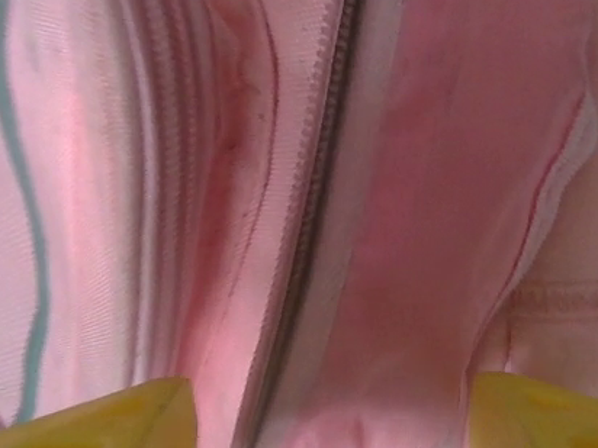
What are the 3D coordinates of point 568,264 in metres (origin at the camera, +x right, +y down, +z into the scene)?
(0.054, 0.008, 0.113)

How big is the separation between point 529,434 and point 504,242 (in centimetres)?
4.2

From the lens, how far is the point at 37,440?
7.4cm

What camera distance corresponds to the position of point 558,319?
0.11 m

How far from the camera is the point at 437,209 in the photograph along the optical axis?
0.328 ft

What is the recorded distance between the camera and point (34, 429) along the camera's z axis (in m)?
0.07

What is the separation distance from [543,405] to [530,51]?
60mm

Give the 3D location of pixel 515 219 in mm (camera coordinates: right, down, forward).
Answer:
(40, -1, 103)

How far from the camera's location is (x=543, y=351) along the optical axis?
113mm

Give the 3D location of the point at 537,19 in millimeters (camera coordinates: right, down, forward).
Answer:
(42, -36, 98)

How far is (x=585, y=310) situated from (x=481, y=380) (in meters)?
0.04

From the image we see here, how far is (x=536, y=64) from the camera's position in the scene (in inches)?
3.90

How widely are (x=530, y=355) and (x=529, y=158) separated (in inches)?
1.56

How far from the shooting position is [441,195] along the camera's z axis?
10.0cm

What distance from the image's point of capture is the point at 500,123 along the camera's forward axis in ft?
0.33

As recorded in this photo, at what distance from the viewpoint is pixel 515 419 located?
0.239ft
